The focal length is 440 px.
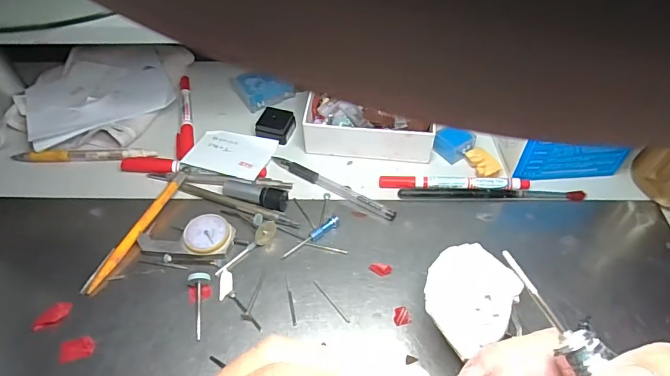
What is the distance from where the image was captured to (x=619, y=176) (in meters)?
0.423

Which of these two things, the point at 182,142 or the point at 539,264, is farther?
the point at 182,142

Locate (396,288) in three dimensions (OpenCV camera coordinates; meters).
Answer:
(0.048, 0.078, 0.344)

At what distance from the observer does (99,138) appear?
454 mm

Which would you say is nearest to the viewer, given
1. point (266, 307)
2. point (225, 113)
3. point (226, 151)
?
point (266, 307)

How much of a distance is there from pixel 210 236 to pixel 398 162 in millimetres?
191

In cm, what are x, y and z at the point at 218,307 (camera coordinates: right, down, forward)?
(-8.8, 9.1, 33.5)

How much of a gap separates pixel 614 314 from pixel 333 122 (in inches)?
11.40

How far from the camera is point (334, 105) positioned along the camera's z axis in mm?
450

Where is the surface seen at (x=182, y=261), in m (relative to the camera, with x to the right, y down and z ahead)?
(-0.126, 0.061, 0.362)

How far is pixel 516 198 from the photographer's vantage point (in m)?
0.401

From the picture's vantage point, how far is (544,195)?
1.323ft

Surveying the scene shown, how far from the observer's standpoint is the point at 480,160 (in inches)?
16.56

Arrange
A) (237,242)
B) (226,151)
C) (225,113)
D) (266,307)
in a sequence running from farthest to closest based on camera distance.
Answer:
(225,113) → (226,151) → (237,242) → (266,307)

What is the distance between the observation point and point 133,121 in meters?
0.457

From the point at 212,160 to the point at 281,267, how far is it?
137 mm

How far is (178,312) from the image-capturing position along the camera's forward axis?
33.0 centimetres

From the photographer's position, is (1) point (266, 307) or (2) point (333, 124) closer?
(1) point (266, 307)

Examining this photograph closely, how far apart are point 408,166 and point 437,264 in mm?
159

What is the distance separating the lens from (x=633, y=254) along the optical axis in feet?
1.200

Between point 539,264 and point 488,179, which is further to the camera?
point 488,179

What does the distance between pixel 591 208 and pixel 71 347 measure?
0.437 meters

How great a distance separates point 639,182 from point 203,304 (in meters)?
0.393
